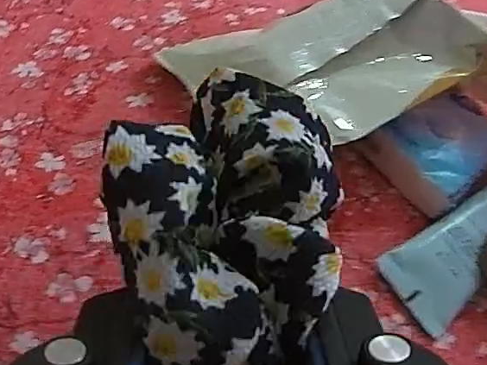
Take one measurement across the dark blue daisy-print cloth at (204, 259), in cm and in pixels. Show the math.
Actual span ~ 3.5 cm
Edge pixels: (123, 276), (329, 235)
Span in the image = sqrt((329 - 123)**2 + (276 - 235)**2) = 210 px
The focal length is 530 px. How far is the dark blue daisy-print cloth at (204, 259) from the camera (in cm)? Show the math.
Distance from the camera = focal length * actual span / span in the image = 530 * 3.5 / 210 = 8.8 cm
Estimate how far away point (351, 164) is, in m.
0.227
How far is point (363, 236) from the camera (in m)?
0.202
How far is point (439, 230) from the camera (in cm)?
19.5
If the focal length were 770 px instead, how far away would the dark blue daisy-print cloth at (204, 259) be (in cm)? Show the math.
Distance from the camera = focal length * actual span / span in the image = 770 * 3.5 / 210 = 12.8 cm
